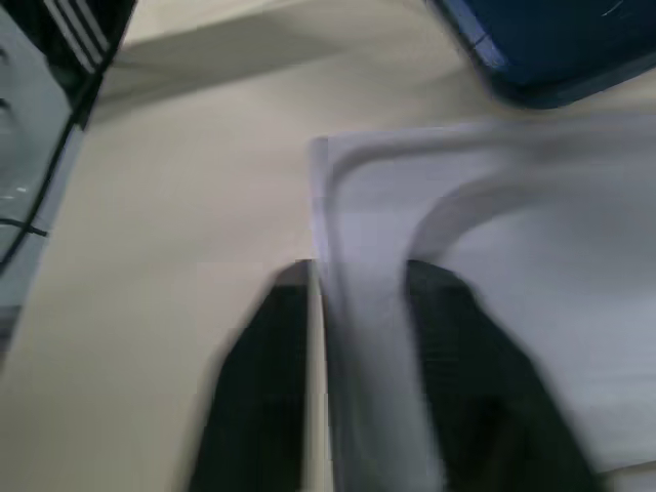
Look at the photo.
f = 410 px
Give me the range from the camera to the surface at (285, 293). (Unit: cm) It's about 7.8cm away.
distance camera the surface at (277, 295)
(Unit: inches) I'd estimate 3.1in.
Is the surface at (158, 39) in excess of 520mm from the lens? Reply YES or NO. NO.
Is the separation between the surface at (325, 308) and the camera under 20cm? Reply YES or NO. YES.
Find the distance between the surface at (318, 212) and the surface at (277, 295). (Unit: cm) Close to 4.4cm.
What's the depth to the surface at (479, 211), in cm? The surface at (479, 211) sits about 11.2cm away.
